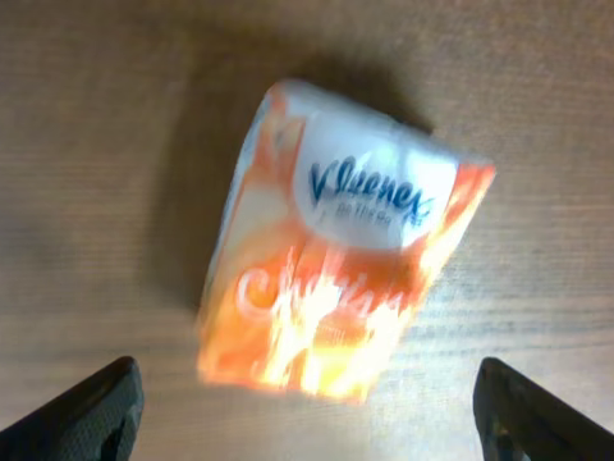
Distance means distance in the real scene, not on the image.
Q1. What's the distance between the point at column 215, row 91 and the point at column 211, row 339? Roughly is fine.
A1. Around 6 cm.

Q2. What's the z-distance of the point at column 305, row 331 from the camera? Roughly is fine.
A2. Around 10 cm.

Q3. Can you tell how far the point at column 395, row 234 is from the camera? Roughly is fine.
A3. Around 9 cm.

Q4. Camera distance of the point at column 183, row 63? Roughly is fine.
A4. Around 9 cm.

